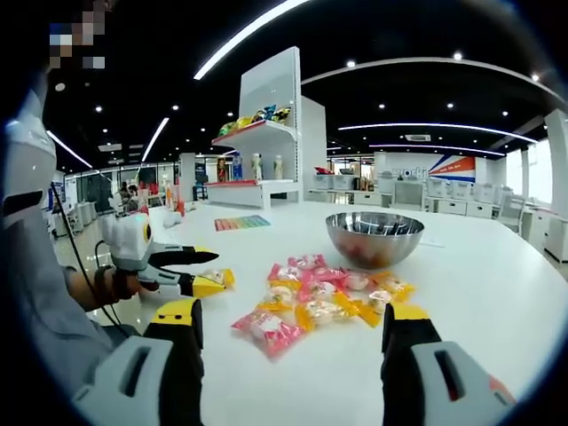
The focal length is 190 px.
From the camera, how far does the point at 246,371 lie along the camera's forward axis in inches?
5.04

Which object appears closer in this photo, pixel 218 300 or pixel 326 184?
pixel 218 300

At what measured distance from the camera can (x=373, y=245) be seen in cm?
26.5

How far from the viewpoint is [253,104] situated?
1.466m

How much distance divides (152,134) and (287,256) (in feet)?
20.613

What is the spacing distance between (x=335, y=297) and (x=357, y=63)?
121.92 inches

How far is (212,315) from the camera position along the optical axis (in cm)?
21.0

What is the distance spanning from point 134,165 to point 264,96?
7087mm

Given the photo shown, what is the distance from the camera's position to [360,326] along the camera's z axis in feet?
0.615

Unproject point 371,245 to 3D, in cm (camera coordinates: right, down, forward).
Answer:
(12.1, 4.8, 26.7)

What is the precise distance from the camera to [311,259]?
1.150 ft

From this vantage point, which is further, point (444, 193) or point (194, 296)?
point (444, 193)

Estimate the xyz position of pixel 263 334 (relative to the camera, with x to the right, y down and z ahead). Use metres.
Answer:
(-0.031, 0.127, 0.166)

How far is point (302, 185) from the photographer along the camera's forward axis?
1.344m

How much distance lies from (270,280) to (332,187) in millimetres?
2700

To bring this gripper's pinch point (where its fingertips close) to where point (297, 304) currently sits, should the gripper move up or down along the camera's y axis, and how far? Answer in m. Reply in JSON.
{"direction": "down", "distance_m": 0.065}

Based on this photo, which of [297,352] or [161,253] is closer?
[297,352]

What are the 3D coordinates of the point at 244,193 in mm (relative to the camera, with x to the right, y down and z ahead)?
(-303, -134, 1156)

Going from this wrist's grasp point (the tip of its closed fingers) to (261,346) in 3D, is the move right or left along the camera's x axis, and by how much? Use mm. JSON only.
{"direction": "left", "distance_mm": 45}

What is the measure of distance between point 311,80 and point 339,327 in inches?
137.92

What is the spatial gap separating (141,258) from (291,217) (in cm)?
67.0

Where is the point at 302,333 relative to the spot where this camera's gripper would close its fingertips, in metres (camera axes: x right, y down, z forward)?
(0.000, 0.080, 0.053)

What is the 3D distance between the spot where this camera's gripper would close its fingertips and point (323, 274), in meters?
0.163

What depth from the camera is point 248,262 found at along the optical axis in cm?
38.3

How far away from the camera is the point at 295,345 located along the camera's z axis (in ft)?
0.546

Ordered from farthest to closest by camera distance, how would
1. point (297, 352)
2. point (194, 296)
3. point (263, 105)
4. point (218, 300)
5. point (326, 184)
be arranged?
point (326, 184) > point (263, 105) > point (218, 300) > point (194, 296) > point (297, 352)

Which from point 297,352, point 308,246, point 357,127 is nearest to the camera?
point 297,352
